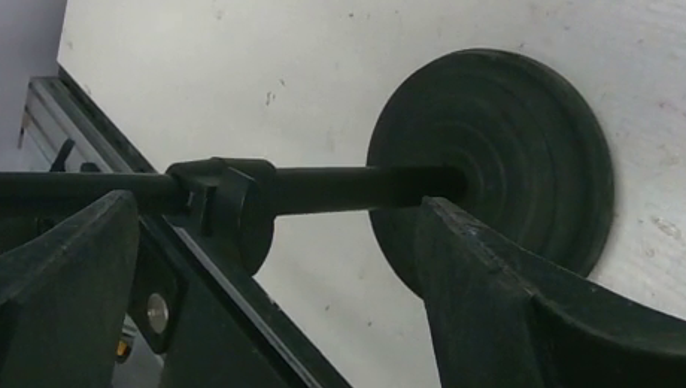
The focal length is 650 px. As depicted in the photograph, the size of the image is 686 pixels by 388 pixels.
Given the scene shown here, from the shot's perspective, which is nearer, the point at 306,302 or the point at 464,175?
the point at 464,175

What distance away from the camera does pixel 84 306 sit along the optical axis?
10.9cm

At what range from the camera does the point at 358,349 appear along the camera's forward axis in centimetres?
35.1

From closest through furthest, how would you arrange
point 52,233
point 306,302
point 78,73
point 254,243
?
point 52,233 → point 254,243 → point 306,302 → point 78,73

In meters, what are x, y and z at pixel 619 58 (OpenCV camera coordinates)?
(0.102, -0.050, 0.243)

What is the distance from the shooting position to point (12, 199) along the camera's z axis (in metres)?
0.17

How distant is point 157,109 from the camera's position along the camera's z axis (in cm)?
50.5

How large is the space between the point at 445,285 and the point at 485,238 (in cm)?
1.6

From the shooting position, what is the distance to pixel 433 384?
317mm

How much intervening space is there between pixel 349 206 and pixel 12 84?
0.61m

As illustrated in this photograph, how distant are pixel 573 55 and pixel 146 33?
36.7 centimetres

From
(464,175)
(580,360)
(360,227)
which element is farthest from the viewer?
(360,227)

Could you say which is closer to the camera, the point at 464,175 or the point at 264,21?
the point at 464,175

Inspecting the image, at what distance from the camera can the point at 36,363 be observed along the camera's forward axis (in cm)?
8.9

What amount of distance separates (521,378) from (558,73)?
19.6 cm

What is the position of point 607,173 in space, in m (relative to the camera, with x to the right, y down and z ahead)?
(0.096, -0.008, 0.245)

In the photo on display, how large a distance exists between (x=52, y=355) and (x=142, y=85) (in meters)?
0.46

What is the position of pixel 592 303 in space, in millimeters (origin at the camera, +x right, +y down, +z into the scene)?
(32, 14, 89)

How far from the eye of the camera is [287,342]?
15.56 inches

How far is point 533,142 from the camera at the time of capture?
0.26 meters

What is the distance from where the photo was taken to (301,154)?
0.38 m

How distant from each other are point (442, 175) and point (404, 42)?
0.08 metres

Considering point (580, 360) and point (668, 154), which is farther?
point (668, 154)
